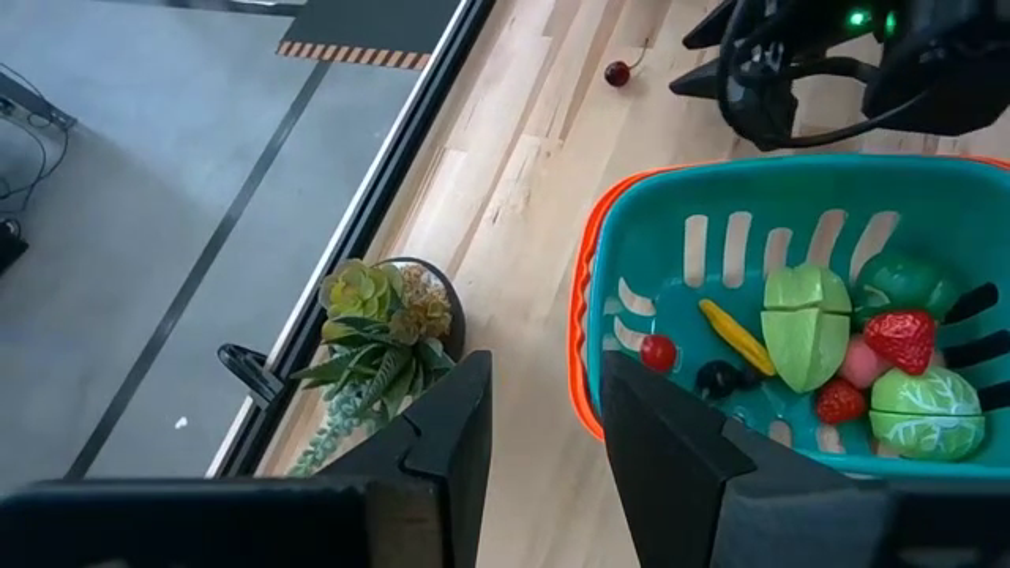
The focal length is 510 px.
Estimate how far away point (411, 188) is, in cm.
48.0
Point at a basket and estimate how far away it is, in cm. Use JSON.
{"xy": [696, 227], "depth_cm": 33.8}
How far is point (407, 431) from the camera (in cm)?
6.9
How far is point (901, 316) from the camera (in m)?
0.271
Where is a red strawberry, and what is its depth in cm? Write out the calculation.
Pixel: (900, 332)
Edges: (899, 311), (899, 368)
Size in pixels = 368 - 311 = 57 px
True size ≈ 3.1 cm
Depth = focal length × true size / size in pixels = 510 × 3.1 / 57 = 27.7 cm
